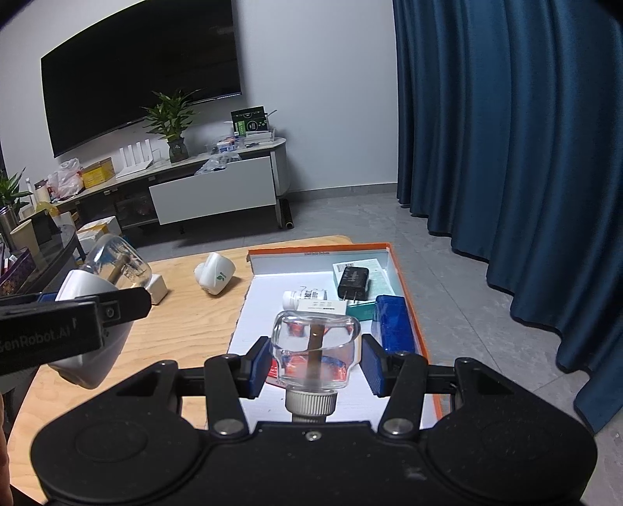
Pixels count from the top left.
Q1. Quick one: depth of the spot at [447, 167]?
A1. I'd say 107.3 cm.

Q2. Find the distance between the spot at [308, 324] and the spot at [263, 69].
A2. Approximately 158.8 cm.

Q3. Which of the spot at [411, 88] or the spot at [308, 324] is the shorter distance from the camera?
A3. Going with the spot at [308, 324].

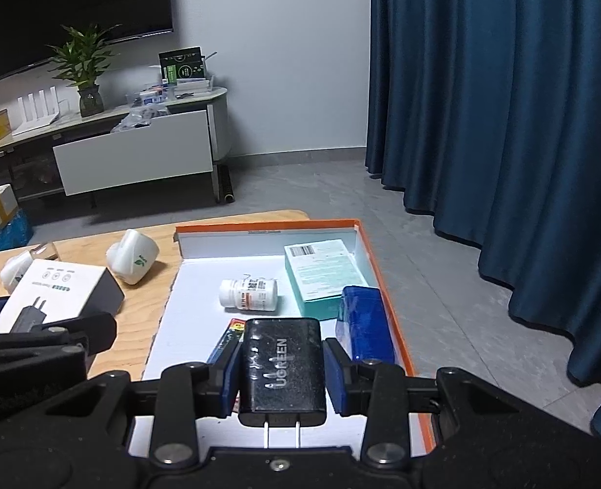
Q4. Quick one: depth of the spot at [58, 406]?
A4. I'd say 6.6 cm.

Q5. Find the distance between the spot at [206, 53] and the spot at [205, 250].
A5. Approximately 129.0 cm.

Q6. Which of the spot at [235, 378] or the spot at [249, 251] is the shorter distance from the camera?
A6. Going with the spot at [235, 378].

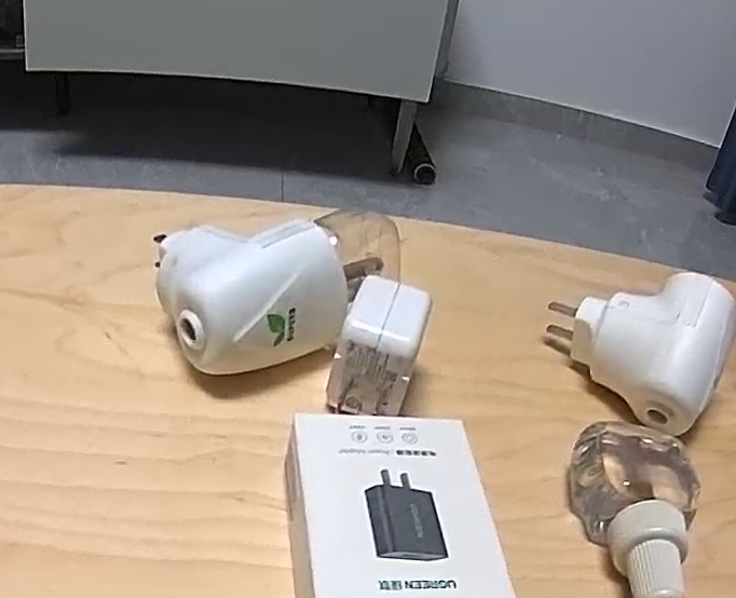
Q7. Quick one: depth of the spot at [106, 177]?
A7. I'd say 115.2 cm.

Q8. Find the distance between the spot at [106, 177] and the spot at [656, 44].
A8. Approximately 110.7 cm.

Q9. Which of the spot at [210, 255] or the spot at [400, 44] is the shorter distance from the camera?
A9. Going with the spot at [210, 255].

